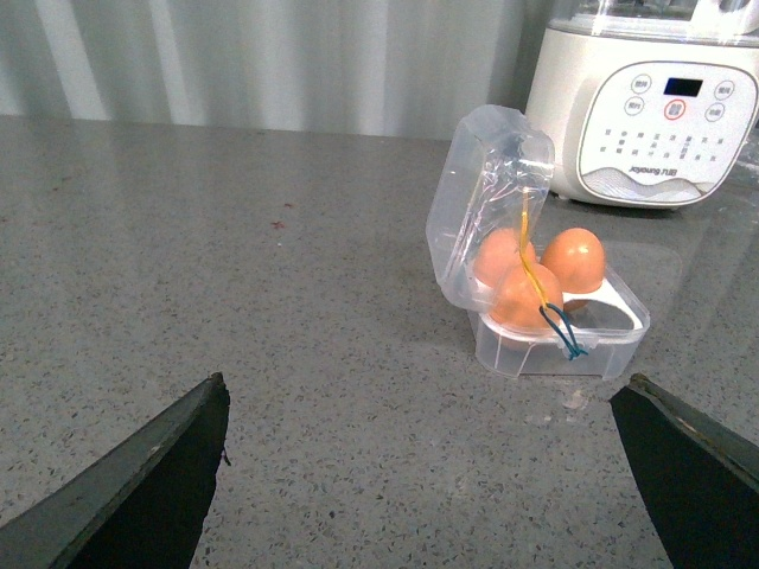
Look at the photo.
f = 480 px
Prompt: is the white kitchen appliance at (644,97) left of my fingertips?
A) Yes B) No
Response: B

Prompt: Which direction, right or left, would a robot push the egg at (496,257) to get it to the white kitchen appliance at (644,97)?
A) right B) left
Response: A

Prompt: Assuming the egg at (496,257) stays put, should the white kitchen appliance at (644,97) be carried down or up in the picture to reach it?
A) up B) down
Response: B

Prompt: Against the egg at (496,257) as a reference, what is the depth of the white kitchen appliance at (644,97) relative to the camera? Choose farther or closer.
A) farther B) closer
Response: A

